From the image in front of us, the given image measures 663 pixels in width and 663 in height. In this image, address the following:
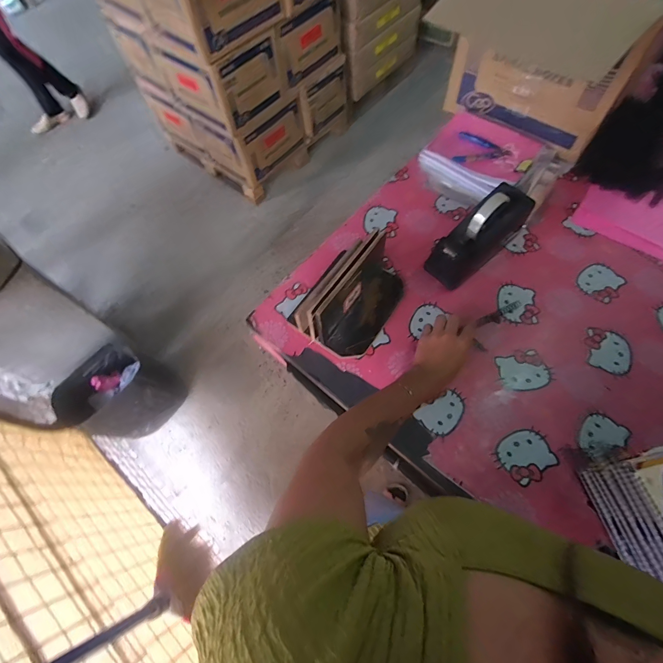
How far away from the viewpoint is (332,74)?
1.91 metres

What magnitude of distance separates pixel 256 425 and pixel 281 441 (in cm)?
12.6

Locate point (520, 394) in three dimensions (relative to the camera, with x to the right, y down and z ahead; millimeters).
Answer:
(318, 106, 608)

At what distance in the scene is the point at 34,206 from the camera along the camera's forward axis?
6.943ft

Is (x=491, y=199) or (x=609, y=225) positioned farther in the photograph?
(x=609, y=225)

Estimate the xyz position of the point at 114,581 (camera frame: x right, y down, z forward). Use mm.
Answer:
(-474, 547, 788)

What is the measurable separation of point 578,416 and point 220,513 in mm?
1279

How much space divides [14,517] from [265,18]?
5.934 feet

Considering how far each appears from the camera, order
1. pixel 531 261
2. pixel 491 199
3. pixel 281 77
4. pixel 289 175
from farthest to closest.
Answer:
pixel 289 175 > pixel 281 77 > pixel 531 261 > pixel 491 199

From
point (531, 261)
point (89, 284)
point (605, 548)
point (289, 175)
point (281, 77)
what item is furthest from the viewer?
point (289, 175)

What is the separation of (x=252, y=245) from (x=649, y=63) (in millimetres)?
1576

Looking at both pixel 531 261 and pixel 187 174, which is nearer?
pixel 531 261

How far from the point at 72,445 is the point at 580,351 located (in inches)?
54.81

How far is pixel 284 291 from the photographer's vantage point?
71.1 cm

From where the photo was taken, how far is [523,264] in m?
0.72

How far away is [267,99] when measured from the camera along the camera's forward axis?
1659 millimetres

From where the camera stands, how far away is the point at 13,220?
2045 mm

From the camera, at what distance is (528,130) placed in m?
0.82

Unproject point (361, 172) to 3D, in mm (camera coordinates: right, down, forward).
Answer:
(190, -996, 2258)

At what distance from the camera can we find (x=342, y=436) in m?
0.41

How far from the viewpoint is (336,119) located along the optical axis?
210.4cm

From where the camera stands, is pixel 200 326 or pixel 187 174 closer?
pixel 200 326

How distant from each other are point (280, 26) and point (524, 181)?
134.6 centimetres
